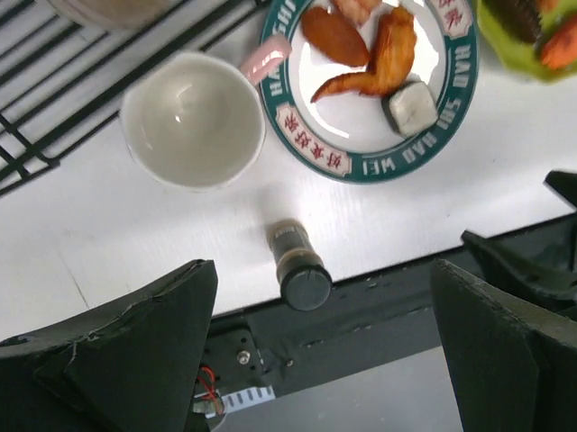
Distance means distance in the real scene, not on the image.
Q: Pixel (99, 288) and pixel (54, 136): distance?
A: It's about 14.5 centimeters.
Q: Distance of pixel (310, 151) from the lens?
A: 35.1 centimeters or so.
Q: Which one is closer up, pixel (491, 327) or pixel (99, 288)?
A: That's pixel (491, 327).
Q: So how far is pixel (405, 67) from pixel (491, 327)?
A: About 28.9 centimeters, straight-line.
